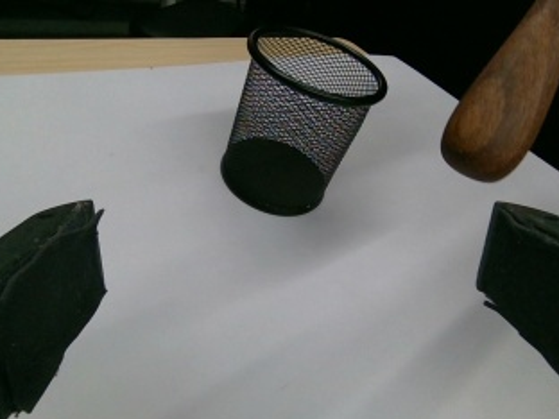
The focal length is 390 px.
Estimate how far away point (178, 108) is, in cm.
33.5
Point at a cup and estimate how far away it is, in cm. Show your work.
Location: (282, 163)
Opposite edges: (285, 214), (323, 36)
Size in pixels = √((323 − 285)² + (214 − 36)²) = 182 px
Physical size ≈ 12.6 cm
Depth = focal length × physical size ÷ size in pixels = 390 × 12.6 ÷ 182 = 27.0 cm
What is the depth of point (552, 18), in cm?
14.1
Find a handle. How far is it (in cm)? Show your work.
Location: (495, 120)
Opposite edges: (486, 66), (551, 99)
Size in pixels = √((551 − 486)² + (99 − 66)²) = 73 px
Physical size ≈ 2.5 cm
Depth = focal length × physical size ÷ size in pixels = 390 × 2.5 ÷ 73 = 13.4 cm
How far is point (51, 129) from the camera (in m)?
0.272
